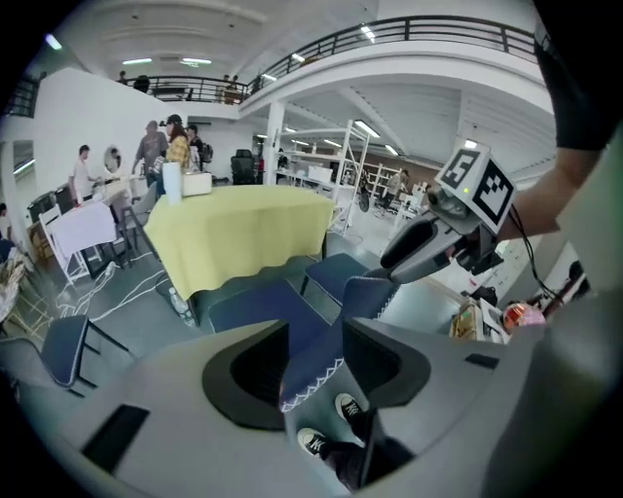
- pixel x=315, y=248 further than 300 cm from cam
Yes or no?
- no
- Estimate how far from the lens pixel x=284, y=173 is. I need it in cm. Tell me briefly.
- From where the picture was taken, pixel x=284, y=173 is about 290.3 cm away.
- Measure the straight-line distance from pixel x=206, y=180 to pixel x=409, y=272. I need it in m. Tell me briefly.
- The segment joining pixel x=206, y=180 and pixel x=409, y=272 has a length of 1.081 m.
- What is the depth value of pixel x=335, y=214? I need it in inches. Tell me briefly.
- The range from the camera to pixel x=335, y=214 is 105.2 in.
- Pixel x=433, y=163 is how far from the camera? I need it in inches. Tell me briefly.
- Relative to the camera, pixel x=433, y=163 sits at a depth of 176.7 in.
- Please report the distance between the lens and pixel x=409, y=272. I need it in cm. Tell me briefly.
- The distance from the camera to pixel x=409, y=272 is 15.7 cm.
